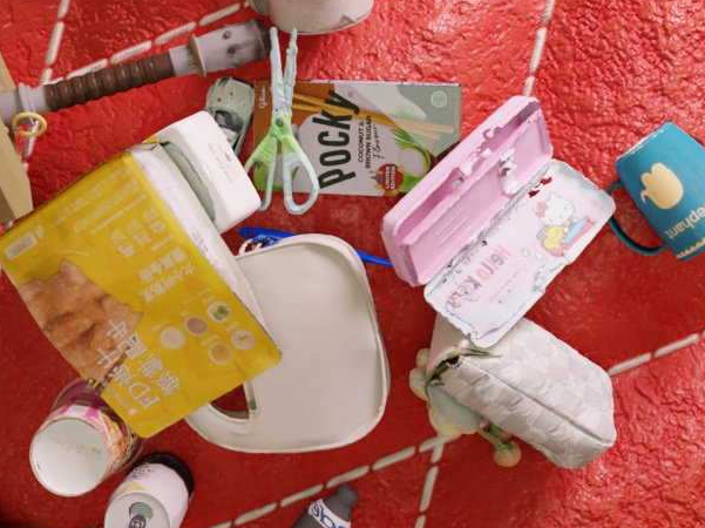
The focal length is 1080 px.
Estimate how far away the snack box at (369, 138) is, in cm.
97.9
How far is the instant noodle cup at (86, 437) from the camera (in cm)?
96.8
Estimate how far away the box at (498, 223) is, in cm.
93.6
